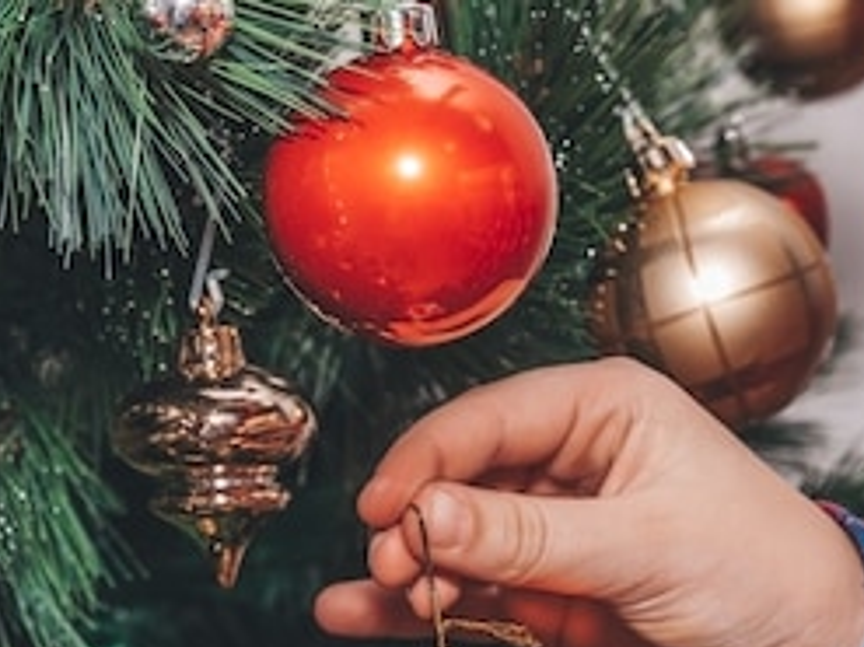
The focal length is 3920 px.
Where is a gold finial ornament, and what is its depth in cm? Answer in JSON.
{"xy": [215, 442], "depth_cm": 93.6}
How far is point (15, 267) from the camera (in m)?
1.016
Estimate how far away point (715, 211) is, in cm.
105.6
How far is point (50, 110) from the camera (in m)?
0.878
